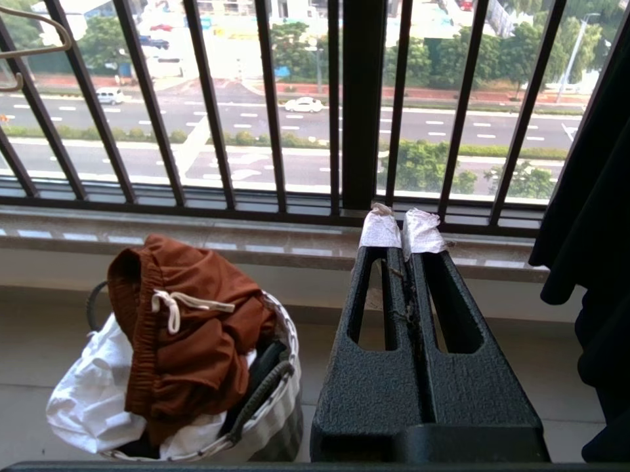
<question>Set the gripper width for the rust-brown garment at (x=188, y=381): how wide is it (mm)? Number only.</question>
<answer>214</answer>
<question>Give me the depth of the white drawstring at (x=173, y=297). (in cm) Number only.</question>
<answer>67.4</answer>
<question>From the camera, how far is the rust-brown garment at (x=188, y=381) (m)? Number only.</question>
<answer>0.633</answer>
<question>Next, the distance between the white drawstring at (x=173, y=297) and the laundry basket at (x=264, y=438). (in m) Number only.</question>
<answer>0.275</answer>
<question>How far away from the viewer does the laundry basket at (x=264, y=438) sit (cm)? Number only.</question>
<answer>70.7</answer>
